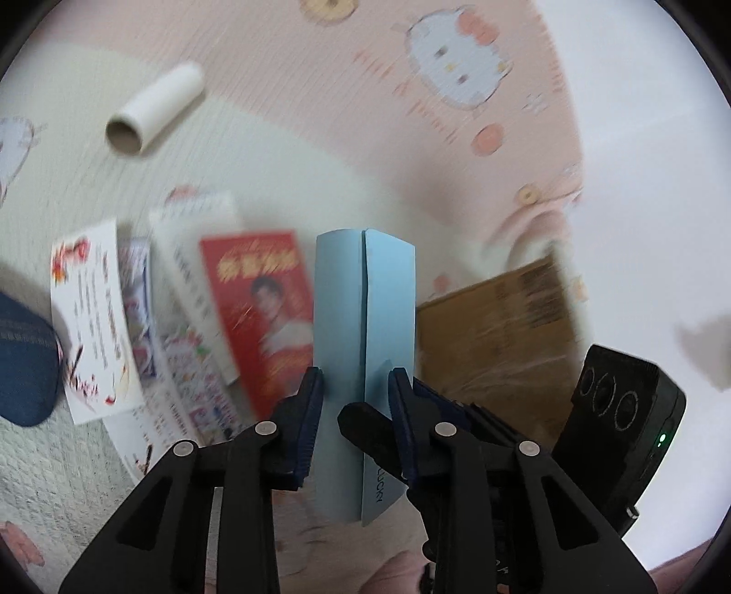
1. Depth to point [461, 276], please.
52.3 cm
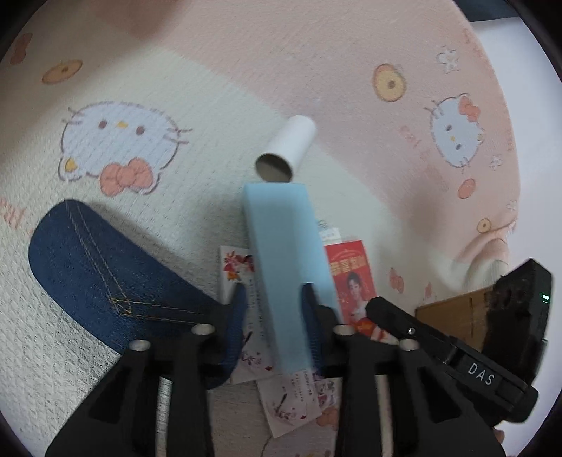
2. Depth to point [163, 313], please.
9.7 cm
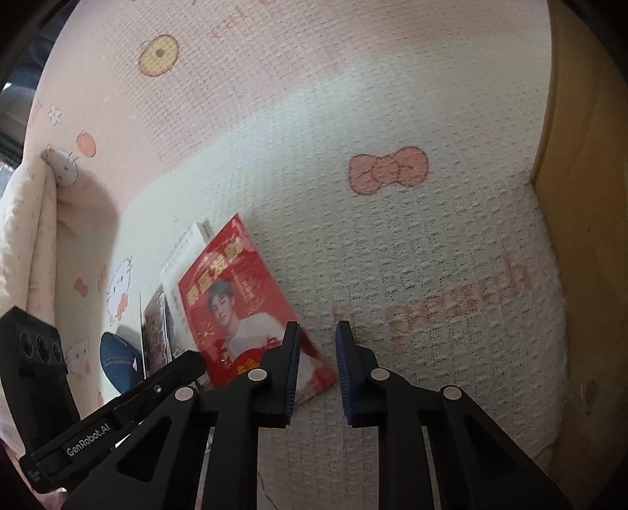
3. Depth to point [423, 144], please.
15.5 cm
